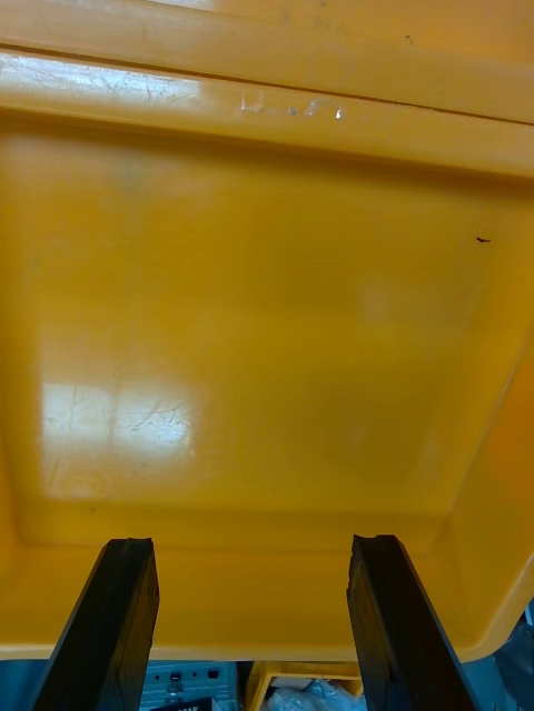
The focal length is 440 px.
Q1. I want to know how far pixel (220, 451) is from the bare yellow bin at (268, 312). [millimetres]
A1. About 97 mm

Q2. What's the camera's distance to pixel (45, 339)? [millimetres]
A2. About 231 mm

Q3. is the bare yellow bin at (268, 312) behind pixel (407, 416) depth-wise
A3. No

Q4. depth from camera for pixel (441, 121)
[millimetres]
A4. About 136 mm

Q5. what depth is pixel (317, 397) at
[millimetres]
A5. About 258 mm

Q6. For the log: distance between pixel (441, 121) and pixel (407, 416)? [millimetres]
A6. About 178 mm

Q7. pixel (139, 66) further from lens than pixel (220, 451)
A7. No

